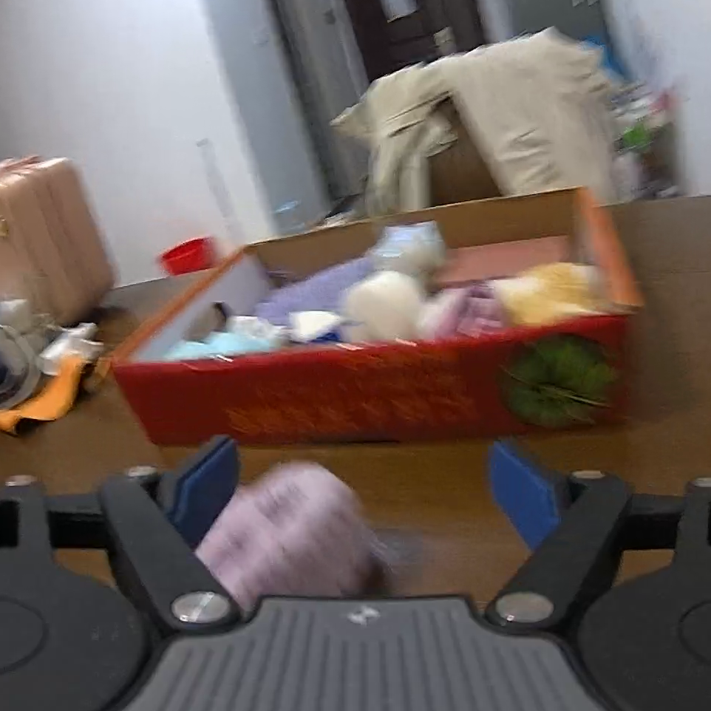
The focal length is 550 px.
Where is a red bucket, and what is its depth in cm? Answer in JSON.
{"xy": [193, 255], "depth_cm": 296.4}
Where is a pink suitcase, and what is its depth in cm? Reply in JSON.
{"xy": [21, 228], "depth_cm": 59.5}
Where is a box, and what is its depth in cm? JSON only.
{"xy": [521, 378], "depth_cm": 26.0}
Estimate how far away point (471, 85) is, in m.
1.02
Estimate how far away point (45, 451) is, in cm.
41.0
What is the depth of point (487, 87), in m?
1.01
